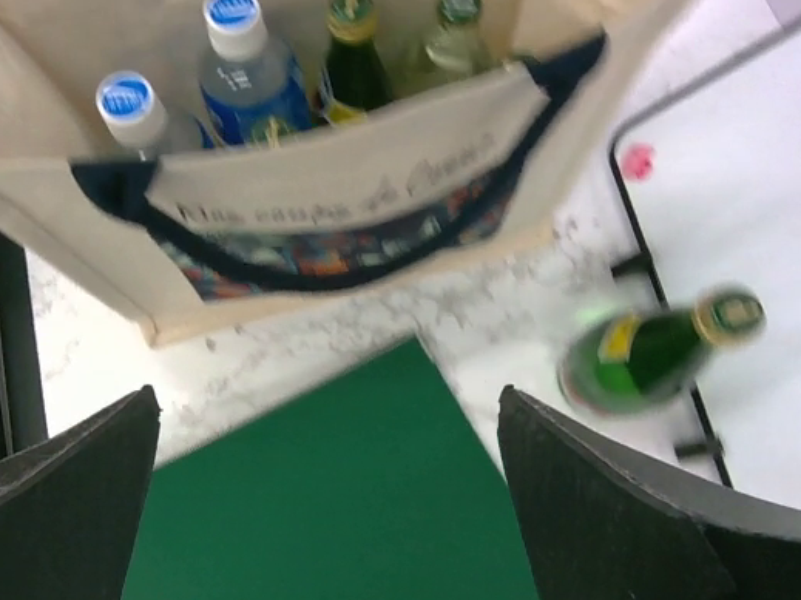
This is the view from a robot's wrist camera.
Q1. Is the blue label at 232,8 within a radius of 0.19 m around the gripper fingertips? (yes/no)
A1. No.

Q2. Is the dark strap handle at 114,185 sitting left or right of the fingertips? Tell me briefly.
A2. Confirmed: left.

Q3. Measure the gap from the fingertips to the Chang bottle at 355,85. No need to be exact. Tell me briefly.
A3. My estimate: 0.29 m.

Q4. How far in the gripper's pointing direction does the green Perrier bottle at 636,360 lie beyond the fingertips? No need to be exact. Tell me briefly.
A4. About 0.13 m along the axis.

